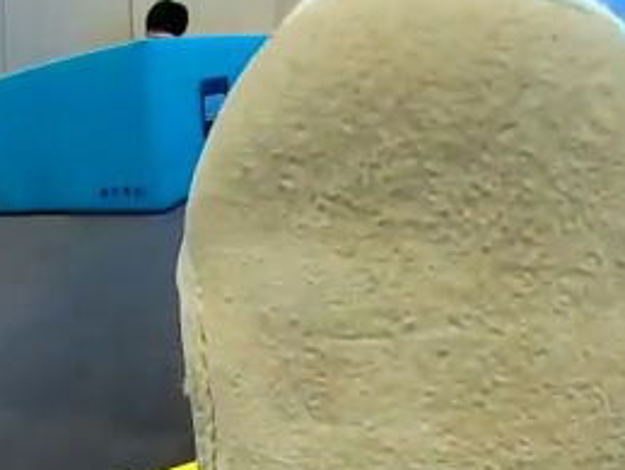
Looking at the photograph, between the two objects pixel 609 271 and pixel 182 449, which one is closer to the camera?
pixel 609 271

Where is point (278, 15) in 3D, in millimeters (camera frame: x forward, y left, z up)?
(2697, 245, 1220)

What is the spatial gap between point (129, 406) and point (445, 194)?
173mm

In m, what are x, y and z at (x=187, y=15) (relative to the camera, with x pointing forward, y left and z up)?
(2.140, 0.620, 0.979)

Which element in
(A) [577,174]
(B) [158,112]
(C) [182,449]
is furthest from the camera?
(B) [158,112]

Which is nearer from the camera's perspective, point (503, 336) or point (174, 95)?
point (503, 336)

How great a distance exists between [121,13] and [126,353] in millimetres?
2564

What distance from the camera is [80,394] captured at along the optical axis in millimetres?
192

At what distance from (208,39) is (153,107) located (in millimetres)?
105

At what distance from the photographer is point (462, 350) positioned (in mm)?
51

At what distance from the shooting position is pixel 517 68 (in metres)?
0.05

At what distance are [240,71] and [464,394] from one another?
517 millimetres

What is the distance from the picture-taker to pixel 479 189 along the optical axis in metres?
0.05

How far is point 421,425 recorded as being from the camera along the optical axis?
5.1cm

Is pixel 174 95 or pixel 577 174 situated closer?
pixel 577 174

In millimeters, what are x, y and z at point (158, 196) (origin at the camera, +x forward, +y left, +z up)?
(416, 131, 32)

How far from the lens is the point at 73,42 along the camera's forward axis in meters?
2.10

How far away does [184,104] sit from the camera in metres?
0.43

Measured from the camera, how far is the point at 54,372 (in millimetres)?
208

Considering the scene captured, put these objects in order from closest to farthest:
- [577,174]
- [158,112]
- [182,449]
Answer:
[577,174] < [182,449] < [158,112]

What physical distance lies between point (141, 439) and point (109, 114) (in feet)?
1.02

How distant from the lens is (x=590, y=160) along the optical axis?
4.7cm
